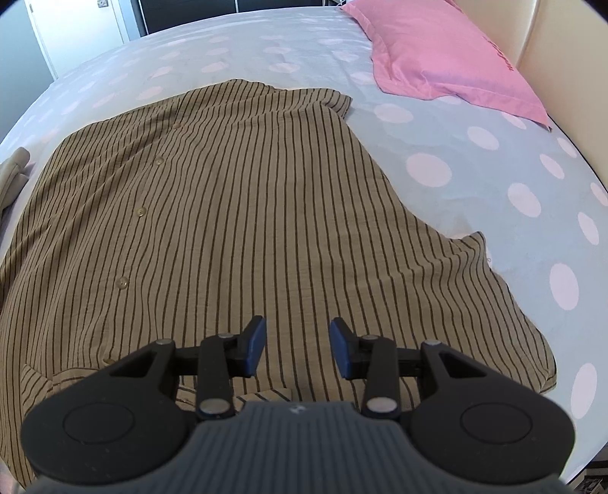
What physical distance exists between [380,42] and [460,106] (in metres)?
0.32

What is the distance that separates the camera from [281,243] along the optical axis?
295 millimetres

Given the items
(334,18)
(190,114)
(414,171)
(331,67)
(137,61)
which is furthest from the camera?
(334,18)

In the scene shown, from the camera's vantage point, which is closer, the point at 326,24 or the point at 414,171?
the point at 414,171

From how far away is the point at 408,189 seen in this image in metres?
0.35

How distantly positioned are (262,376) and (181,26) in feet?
4.84

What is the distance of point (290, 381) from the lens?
0.743 feet

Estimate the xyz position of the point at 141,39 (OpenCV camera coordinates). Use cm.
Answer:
(-75.3, -102.9, 89.1)

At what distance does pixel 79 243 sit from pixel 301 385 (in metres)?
0.34

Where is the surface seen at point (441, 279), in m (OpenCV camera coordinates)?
(0.145, 0.024, 0.265)

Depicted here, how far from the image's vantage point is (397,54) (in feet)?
1.67

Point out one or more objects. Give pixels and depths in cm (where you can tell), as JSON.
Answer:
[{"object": "white door", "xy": [76, 27]}, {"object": "pink pillow", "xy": [448, 53], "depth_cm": 45.6}, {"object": "plain tan garment", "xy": [13, 171]}]

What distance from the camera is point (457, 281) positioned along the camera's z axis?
0.27m

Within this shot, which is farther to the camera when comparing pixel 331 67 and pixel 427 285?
pixel 331 67

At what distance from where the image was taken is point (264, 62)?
0.57m

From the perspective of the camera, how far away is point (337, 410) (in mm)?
56

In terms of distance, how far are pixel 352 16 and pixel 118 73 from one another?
3.073ft

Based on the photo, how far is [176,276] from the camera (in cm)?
27.8
